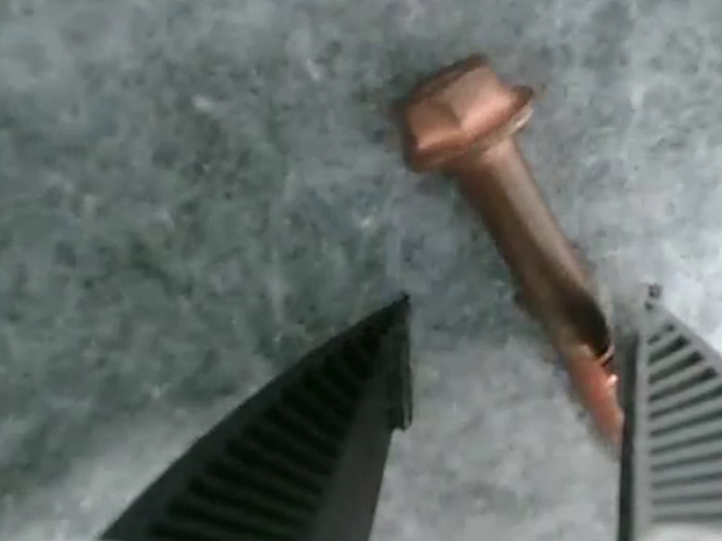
| additional distance pixel (545,424) beyond pixel (169,79) | 0.9 in. |
| depth reading for pixel (77,97) | 4.1 in. |
| depth to pixel (417,65) | 4.4 in. |
| viewer distance to pixel (149,139) | 4.2 in. |
| Euclidean distance pixel (559,279) to pixel (149,139) | 2.4 in. |
